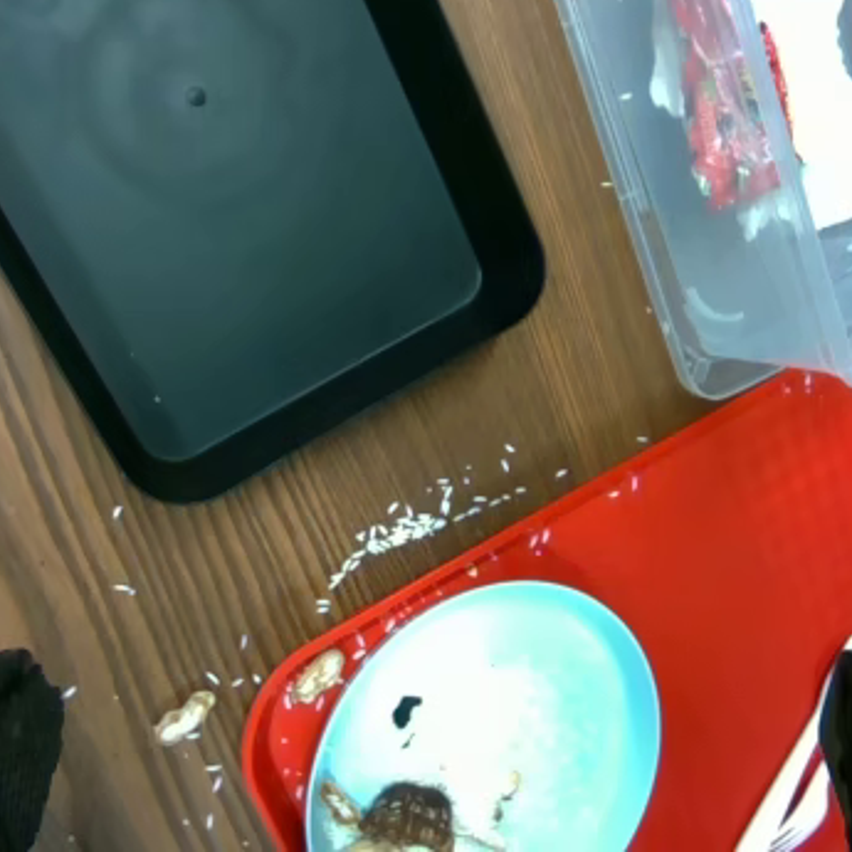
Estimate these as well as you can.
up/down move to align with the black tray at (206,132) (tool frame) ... up: 3.1 cm
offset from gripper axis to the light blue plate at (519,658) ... right: 3.9 cm / down: 20.6 cm
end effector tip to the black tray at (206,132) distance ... 27.8 cm
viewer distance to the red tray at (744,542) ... 44.8 cm
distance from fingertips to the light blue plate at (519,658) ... 30.6 cm
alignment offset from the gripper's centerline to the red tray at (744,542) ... right: 17.1 cm / down: 19.2 cm
